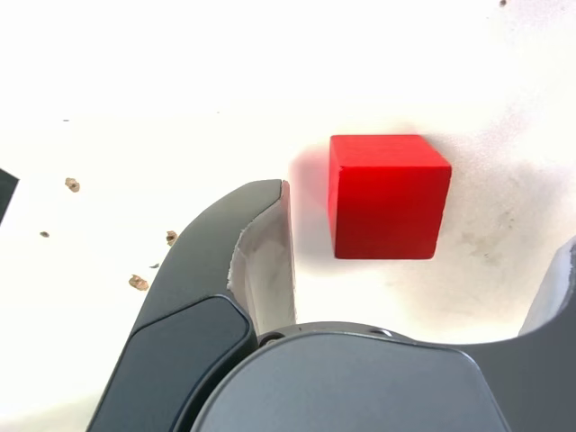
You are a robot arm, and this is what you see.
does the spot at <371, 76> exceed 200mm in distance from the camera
No.

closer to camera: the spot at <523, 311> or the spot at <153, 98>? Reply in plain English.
Closer: the spot at <153, 98>

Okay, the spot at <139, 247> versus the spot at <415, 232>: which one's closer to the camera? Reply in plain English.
It's the spot at <415, 232>.

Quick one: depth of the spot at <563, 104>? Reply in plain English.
About 151mm from the camera.

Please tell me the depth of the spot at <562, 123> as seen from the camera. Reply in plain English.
Estimated at 155mm.

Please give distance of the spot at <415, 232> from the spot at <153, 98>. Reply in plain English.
Around 125mm, point to point.

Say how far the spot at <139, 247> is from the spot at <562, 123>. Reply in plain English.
Around 215mm.

